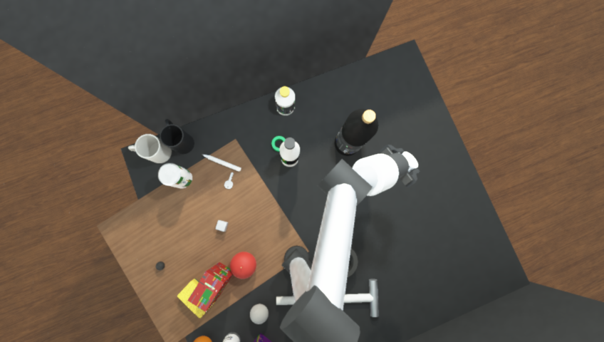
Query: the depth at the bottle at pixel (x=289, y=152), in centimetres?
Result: 90.7 cm.
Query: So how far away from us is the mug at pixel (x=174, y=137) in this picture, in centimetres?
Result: 106.5 cm.
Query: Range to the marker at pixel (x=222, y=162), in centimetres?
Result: 105.9 cm.
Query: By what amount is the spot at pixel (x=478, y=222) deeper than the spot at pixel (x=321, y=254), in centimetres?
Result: 66.2 cm.
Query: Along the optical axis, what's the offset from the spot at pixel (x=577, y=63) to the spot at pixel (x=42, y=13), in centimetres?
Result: -144.8 cm.
